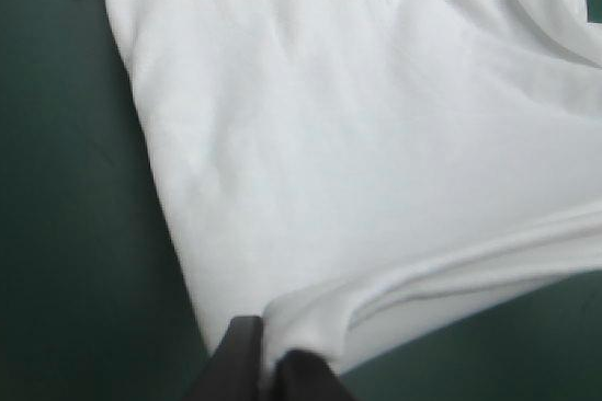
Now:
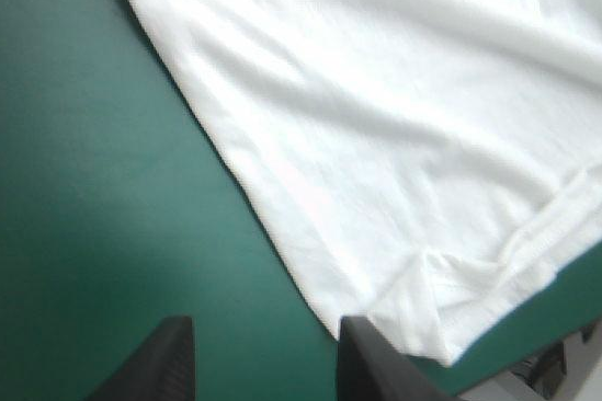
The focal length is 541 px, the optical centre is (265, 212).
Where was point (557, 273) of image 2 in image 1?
out of view
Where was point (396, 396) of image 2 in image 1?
on the gripper
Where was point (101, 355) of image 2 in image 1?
out of view
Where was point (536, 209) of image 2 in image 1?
out of view
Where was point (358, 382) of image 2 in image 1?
on the gripper
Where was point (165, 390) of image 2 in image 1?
on the gripper
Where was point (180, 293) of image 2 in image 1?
out of view
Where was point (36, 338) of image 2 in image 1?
out of view
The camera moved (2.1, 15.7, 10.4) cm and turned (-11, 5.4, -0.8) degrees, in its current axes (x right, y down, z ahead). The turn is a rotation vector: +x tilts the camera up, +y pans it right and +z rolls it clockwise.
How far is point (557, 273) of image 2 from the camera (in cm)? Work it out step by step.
Same point in image 1: out of view, so can't triangulate
Depth: about 32.9 cm
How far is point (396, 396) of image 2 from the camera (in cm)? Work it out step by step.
Same point in image 1: it moves with the camera, so can't triangulate
Depth: about 8.4 cm
